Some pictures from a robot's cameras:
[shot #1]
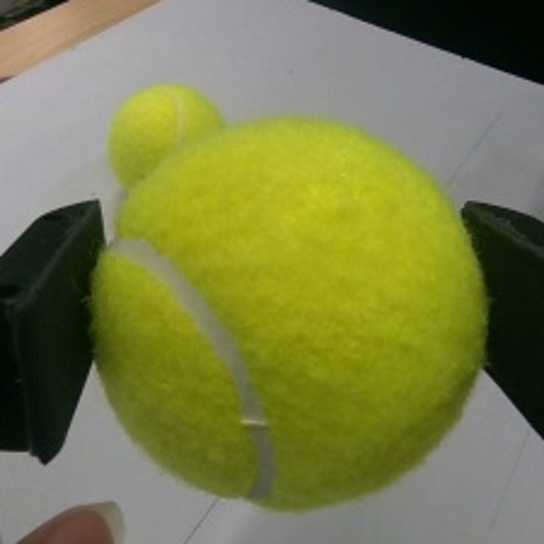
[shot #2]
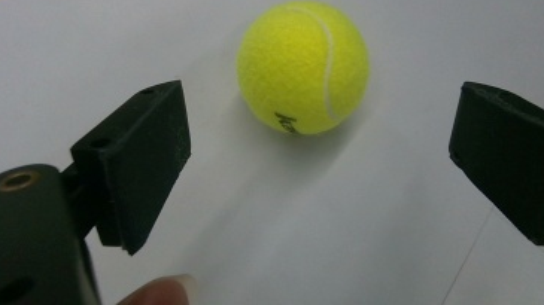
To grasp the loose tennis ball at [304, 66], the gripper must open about 6 centimetres.
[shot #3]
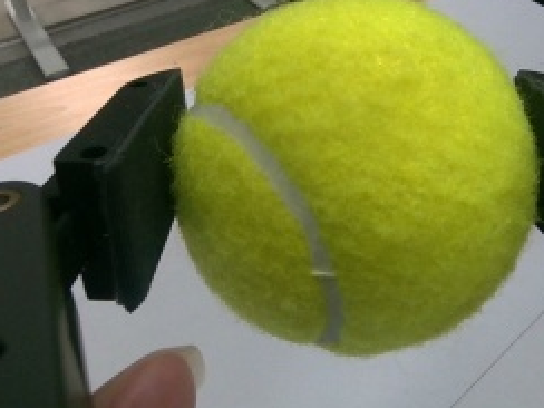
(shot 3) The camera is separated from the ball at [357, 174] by 8 centimetres.
